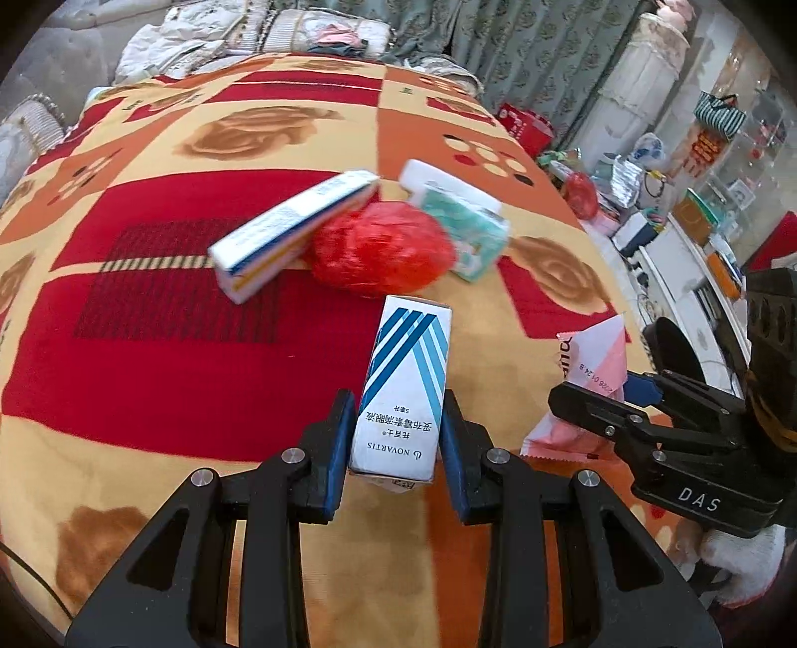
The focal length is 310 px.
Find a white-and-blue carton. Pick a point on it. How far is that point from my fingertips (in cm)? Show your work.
Where the fingertips would meet: at (394, 406), depth ≈ 13.1 cm
White-and-blue carton: at (405, 389), depth ≈ 10.6 cm
Forward = object depth − fingertip depth = 10.6 − 13.1 = -2.5 cm
Right of the fingertips ≈ 0.4 cm
Down from the fingertips ≈ -1.3 cm
Distance = √(forward² + right² + down²) = √((-2.5)² + 0.4² + (-1.3)²) = 2.8 cm
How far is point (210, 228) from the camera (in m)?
0.20
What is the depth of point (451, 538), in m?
0.13
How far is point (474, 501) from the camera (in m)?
0.07
